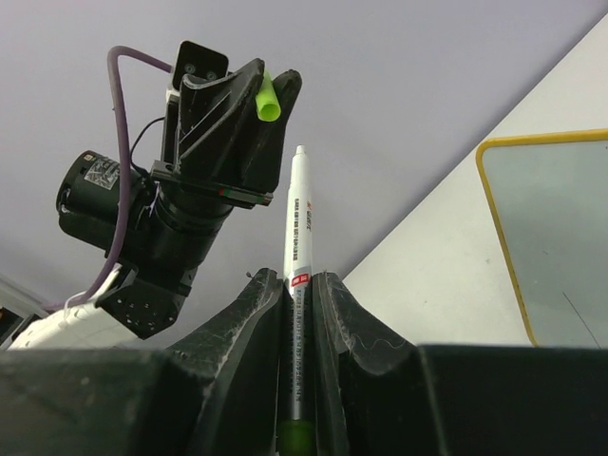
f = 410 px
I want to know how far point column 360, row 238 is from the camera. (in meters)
About 0.761 meters.
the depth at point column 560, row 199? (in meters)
About 0.277 meters.
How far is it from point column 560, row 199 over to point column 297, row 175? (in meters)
About 0.204 meters.
